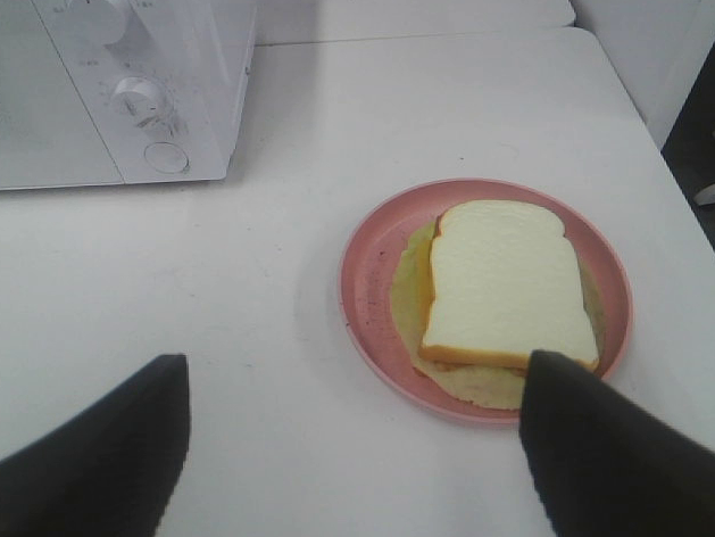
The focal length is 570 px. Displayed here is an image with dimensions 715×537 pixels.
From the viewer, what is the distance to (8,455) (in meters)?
0.382

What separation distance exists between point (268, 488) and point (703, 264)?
365 millimetres

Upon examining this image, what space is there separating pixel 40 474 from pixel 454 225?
365mm

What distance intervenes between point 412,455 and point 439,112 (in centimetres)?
35.5

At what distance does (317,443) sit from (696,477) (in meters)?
0.320

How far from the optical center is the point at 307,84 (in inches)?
24.35

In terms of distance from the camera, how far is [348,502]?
0.351 m

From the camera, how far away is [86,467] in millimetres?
77

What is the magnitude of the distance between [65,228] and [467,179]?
13.96 inches

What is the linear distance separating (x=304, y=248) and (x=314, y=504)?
20.2 cm

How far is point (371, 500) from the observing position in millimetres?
352

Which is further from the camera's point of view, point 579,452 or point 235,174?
point 235,174

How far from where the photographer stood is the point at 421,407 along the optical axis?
385 mm

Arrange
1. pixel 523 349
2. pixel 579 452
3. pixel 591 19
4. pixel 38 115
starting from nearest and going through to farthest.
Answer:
1. pixel 579 452
2. pixel 523 349
3. pixel 38 115
4. pixel 591 19

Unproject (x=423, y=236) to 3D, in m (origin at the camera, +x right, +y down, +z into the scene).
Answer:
(0.052, -0.026, 0.445)

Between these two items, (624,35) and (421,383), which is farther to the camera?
(624,35)

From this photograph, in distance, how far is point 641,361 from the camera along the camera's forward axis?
0.400 m

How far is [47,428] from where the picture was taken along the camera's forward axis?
392 millimetres

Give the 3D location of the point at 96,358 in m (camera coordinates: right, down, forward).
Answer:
(-0.192, 0.066, 0.423)

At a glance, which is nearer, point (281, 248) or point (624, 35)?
point (281, 248)

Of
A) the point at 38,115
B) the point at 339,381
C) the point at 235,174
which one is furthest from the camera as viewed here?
the point at 235,174

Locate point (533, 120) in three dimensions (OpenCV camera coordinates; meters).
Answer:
(0.176, -0.149, 0.566)

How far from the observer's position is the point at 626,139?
21.29 inches
